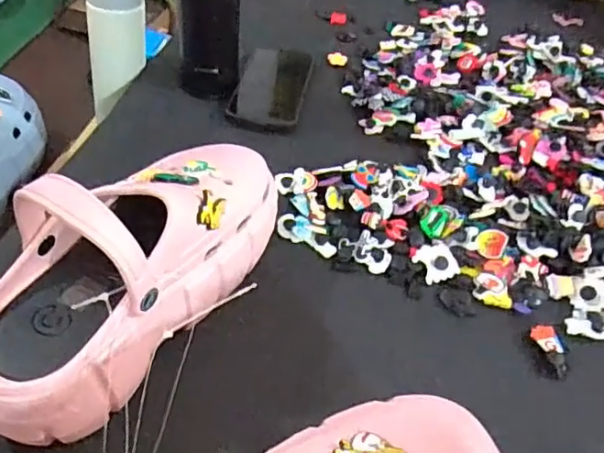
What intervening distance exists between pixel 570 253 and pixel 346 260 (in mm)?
183

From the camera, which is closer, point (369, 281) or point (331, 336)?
point (331, 336)

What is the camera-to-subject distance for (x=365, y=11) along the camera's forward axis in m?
0.825

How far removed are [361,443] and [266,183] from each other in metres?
0.240

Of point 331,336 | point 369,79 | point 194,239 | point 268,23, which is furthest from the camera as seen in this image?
point 268,23

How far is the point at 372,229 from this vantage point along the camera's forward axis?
0.498 meters

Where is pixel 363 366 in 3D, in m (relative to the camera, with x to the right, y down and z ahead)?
(0.043, 0.099, 0.412)

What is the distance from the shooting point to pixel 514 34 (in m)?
0.797

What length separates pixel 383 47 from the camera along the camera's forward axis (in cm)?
75.1

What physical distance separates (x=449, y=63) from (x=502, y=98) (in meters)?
0.094

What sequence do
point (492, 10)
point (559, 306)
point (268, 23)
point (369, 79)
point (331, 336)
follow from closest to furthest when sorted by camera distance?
point (331, 336)
point (559, 306)
point (369, 79)
point (268, 23)
point (492, 10)

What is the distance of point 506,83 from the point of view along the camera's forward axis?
2.246 ft

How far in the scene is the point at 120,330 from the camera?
0.339m

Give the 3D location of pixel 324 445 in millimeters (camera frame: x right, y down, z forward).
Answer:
(10, 96, 255)

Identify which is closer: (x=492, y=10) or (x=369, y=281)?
(x=369, y=281)

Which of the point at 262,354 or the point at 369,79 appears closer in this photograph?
the point at 262,354

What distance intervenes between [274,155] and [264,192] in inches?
5.40

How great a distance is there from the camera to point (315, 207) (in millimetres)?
514

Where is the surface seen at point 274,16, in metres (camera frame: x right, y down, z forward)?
(-0.037, -0.283, 0.782)

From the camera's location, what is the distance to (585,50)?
2.493ft

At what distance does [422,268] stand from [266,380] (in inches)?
6.40

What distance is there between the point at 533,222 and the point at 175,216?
1.026 ft

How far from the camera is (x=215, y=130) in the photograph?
589mm
